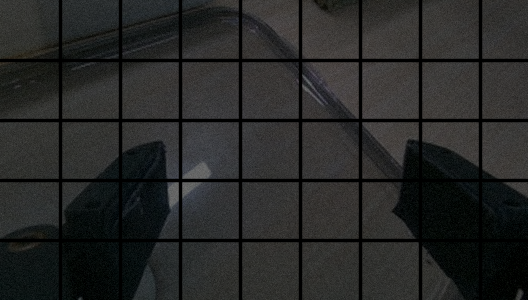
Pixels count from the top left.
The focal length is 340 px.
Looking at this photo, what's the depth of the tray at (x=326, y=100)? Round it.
It's 20 centimeters away.
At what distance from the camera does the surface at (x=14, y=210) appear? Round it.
Around 12 centimeters.
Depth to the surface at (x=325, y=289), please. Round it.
It's 14 centimeters away.
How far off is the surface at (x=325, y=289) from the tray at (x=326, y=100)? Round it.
Straight line: 10 centimeters.
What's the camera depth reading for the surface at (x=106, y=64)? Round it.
Maybe 16 centimeters.
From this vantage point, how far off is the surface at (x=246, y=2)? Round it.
22 centimeters from the camera.
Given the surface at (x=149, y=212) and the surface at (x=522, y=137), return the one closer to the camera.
the surface at (x=149, y=212)
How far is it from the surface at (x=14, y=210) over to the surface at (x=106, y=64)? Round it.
That's roughly 8 centimeters.
